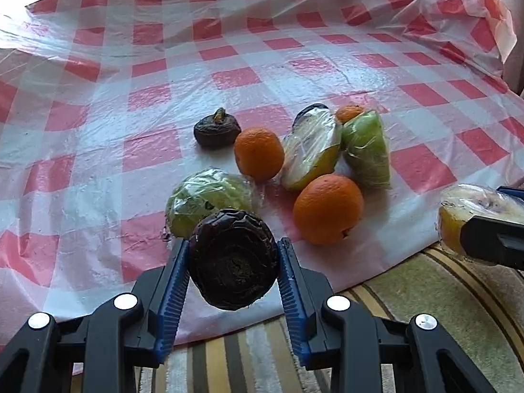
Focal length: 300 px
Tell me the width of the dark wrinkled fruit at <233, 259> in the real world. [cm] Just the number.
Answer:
3.5
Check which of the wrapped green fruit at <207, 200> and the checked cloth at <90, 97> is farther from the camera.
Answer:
checked cloth
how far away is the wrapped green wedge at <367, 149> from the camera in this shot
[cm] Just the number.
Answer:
18.0
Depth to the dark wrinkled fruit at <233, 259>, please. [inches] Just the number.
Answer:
4.2
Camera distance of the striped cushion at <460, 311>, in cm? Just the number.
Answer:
11.4
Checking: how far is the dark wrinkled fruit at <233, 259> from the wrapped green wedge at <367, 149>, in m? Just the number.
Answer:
0.124
